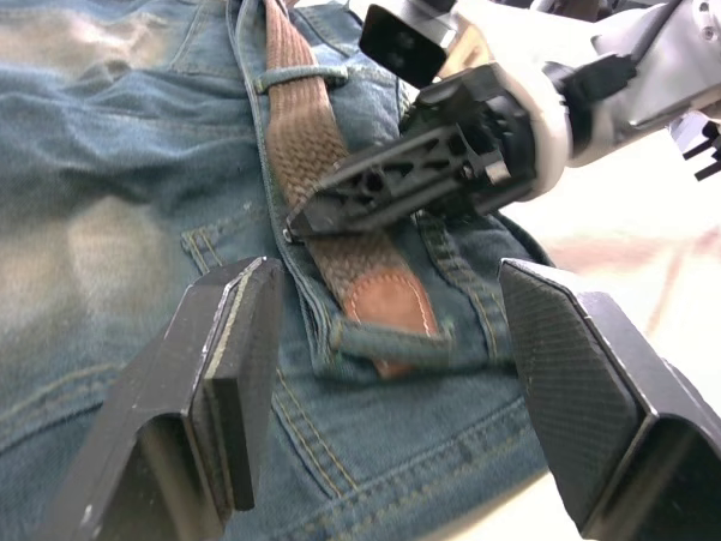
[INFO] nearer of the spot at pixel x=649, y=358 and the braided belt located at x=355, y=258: spot at pixel x=649, y=358
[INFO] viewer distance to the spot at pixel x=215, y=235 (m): 0.194
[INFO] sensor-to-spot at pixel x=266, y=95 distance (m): 0.242
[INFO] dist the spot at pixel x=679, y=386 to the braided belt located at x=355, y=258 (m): 0.137
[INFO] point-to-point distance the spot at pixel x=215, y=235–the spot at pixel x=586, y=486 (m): 0.163
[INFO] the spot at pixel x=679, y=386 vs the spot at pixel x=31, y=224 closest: spot at pixel x=679, y=386
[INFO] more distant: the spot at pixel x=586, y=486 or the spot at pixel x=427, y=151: spot at pixel x=427, y=151
